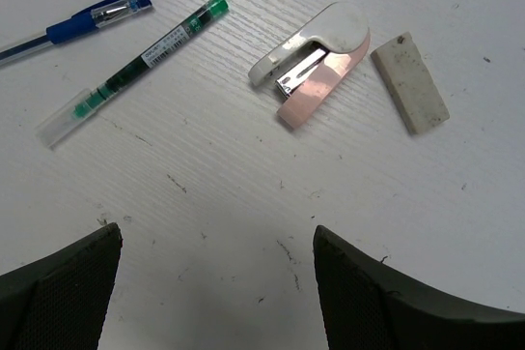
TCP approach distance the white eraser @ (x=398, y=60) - 107 mm
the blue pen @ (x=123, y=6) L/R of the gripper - left
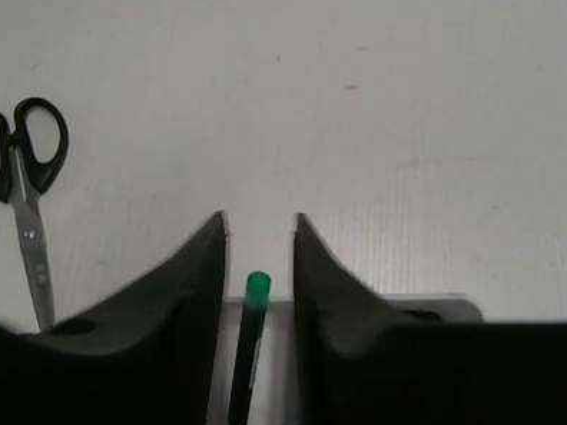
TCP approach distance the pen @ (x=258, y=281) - 20 mm
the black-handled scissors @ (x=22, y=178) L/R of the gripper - left
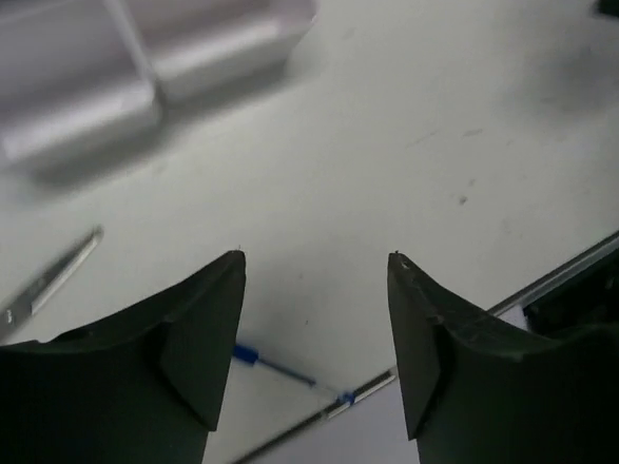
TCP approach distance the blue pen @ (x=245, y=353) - 26 mm
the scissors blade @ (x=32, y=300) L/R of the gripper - left
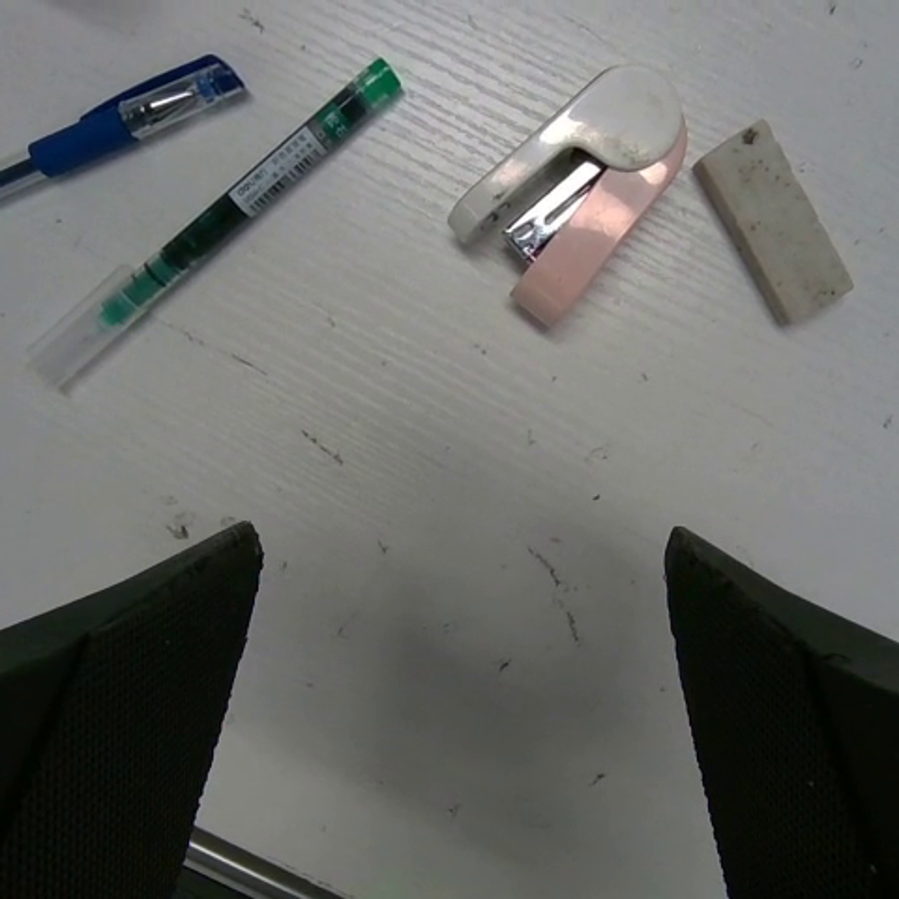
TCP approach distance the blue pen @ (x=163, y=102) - 130 mm
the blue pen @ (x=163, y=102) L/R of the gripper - left
